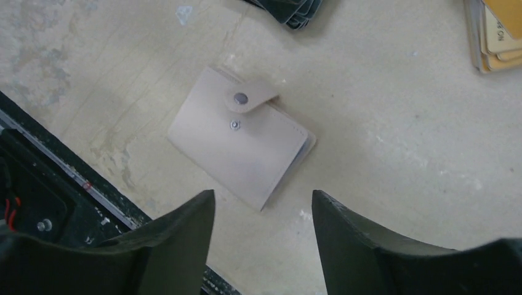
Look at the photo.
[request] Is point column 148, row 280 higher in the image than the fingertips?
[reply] No
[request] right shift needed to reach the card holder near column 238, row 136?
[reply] No
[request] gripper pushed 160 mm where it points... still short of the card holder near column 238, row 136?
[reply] No
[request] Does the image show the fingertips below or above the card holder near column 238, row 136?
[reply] Below
